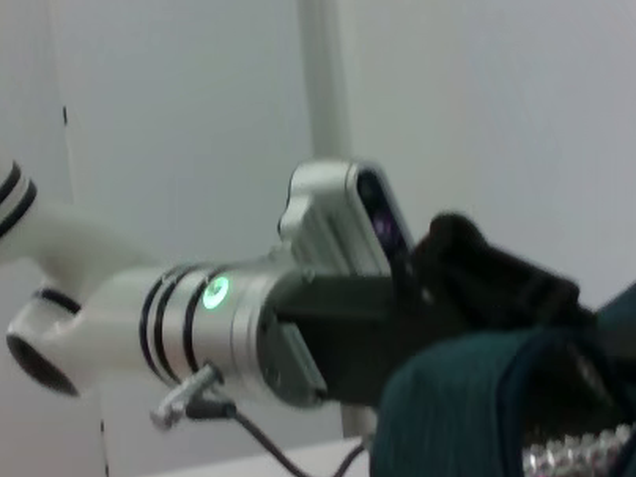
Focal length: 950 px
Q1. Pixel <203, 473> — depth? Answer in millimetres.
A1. approximately 752mm

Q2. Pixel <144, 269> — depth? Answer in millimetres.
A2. approximately 478mm

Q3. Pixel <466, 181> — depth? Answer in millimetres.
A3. approximately 1067mm

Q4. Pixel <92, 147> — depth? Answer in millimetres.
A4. approximately 1425mm

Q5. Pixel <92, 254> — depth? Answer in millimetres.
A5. approximately 490mm

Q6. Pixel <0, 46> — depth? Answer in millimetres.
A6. approximately 1395mm

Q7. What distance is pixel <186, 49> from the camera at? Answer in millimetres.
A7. approximately 1426mm

